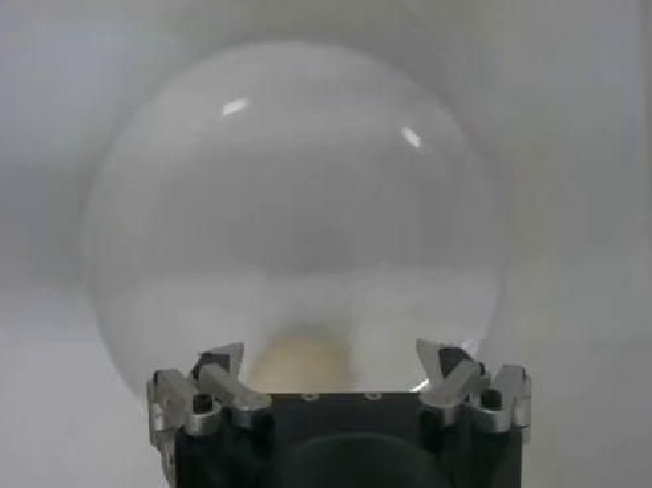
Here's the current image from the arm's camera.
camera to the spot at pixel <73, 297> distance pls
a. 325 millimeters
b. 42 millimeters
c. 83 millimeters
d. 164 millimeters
a. 325 millimeters
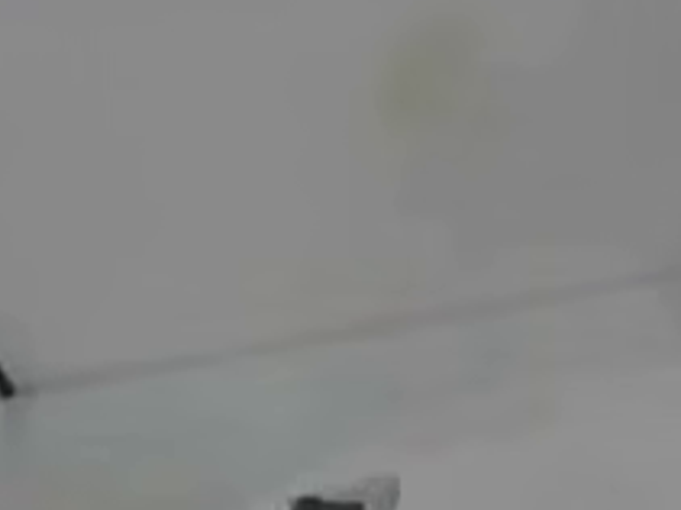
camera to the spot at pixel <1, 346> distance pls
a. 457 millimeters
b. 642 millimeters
b. 642 millimeters
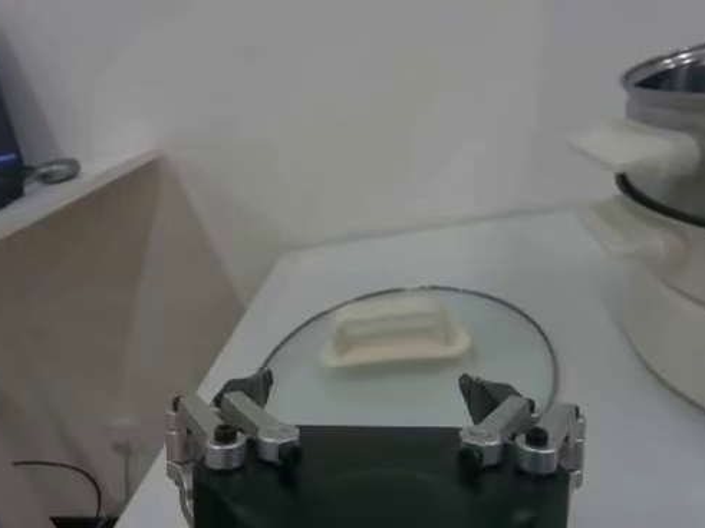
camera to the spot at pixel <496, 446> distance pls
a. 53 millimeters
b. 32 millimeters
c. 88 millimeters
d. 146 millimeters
d. 146 millimeters
